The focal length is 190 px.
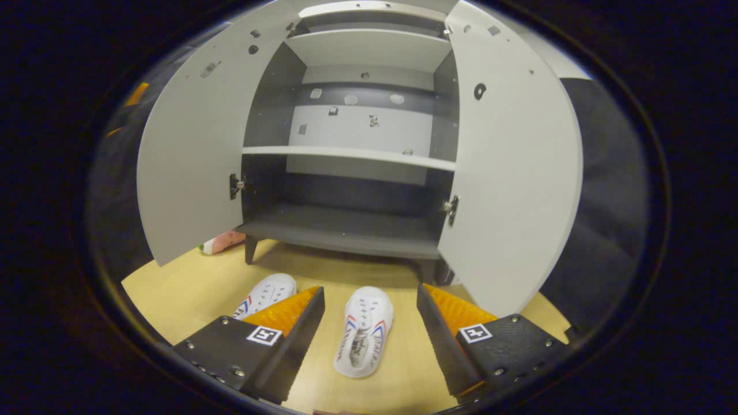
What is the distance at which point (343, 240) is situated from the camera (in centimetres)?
39.8

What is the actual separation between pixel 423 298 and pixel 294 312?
0.322ft

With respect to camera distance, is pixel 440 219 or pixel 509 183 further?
pixel 440 219

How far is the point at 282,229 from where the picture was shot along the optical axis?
398 millimetres

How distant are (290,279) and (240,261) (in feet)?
0.682

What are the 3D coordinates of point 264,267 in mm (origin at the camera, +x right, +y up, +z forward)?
(-270, -162, 399)

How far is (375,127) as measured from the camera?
563mm

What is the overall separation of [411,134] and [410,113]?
87 mm

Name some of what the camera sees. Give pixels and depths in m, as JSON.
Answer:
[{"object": "dark bottom shelf", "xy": [369, 222], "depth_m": 0.511}, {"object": "shoe cabinet", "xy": [346, 227], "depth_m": 0.457}]

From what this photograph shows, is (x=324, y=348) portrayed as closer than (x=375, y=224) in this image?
Yes

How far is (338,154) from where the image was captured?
0.320 meters

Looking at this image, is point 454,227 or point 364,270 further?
point 364,270

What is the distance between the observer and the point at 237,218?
1.203 feet

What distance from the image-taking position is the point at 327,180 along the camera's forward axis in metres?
0.589

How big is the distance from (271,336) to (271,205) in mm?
552

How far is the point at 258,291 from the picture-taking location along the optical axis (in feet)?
0.855

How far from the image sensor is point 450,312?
0.097 metres

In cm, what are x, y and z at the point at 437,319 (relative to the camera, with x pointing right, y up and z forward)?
(4.2, -7.6, 9.2)
